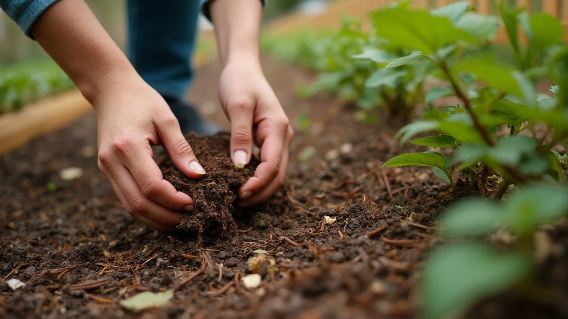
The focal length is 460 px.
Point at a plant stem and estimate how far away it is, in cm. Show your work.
Pixel: (476, 119)
Endpoints: (439, 64), (520, 182)
Size in the image = √((520 − 439)² + (182 − 64)²) = 143 px
Real size ≈ 12.9 cm
Depth = focal length × real size / size in the image = 460 × 12.9 / 143 = 41.5 cm
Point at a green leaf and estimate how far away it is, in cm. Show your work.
Pixel: (416, 29)
Endpoints: (372, 21), (472, 40)
Size in the image = √((472 − 372)² + (40 − 21)²) = 102 px
Real size ≈ 9.1 cm
Depth = focal length × real size / size in the image = 460 × 9.1 / 102 = 41.0 cm
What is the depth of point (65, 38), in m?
0.619
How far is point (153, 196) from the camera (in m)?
0.567
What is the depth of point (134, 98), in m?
0.607
